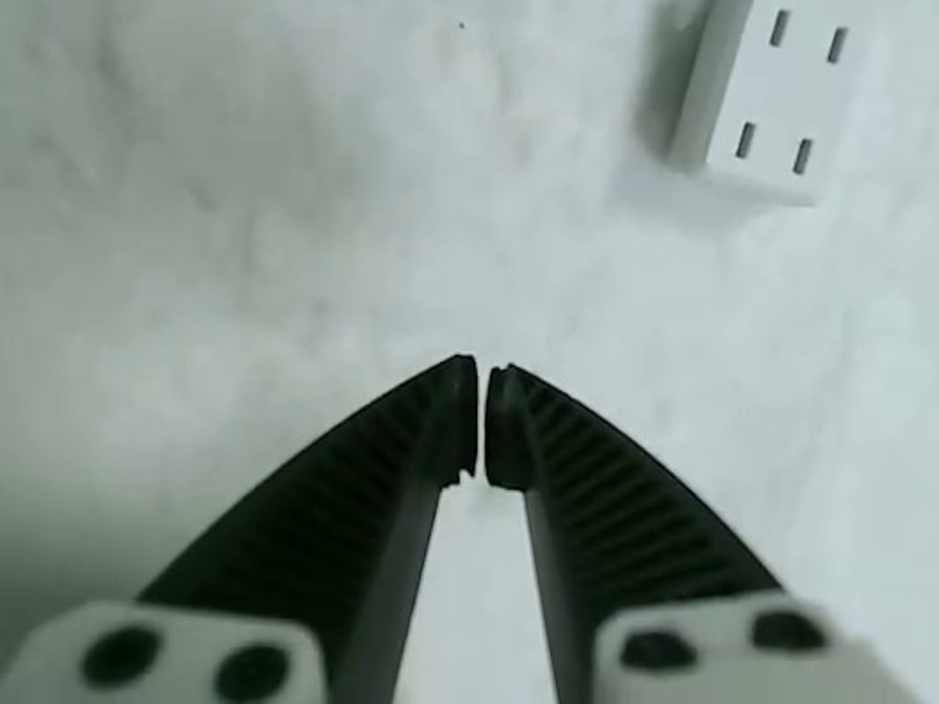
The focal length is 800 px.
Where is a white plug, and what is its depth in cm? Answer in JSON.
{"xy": [790, 25], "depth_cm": 15.5}
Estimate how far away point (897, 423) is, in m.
0.190
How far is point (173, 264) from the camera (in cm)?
17.4
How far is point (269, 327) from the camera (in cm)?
17.7
